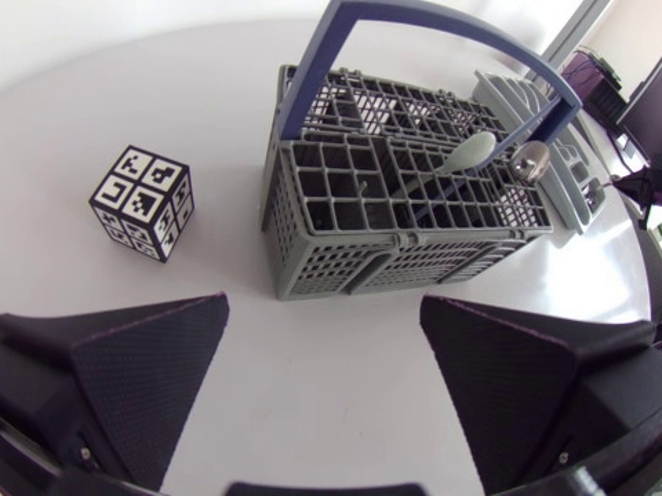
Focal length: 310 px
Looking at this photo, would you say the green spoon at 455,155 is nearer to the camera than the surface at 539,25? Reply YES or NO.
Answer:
YES
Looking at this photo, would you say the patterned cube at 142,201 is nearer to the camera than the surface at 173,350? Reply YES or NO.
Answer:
NO
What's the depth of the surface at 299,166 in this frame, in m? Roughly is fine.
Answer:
approx. 0.17 meters
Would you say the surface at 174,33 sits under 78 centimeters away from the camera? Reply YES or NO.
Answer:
YES
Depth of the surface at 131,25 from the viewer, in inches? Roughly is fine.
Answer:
approx. 13 inches
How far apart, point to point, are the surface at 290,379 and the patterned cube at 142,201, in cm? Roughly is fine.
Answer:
approx. 17 centimeters
